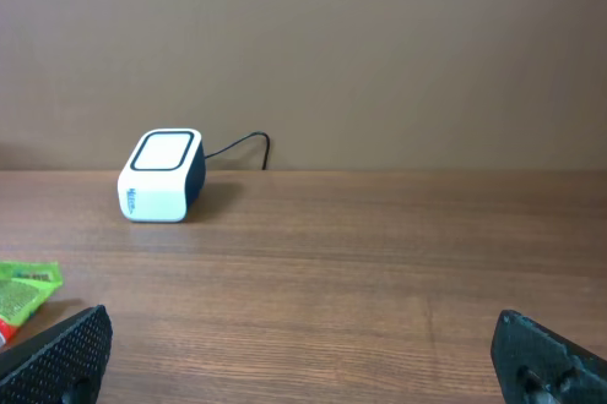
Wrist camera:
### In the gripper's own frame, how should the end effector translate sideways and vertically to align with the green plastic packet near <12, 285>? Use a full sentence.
The in-plane displacement from the gripper axis to the green plastic packet near <12, 285> amounts to 25.8 cm to the left and 15.8 cm down.

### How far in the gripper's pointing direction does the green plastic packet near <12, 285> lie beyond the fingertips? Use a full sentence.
Measured along the approach axis, the fingertips are short of the green plastic packet near <12, 285> by 20.6 cm.

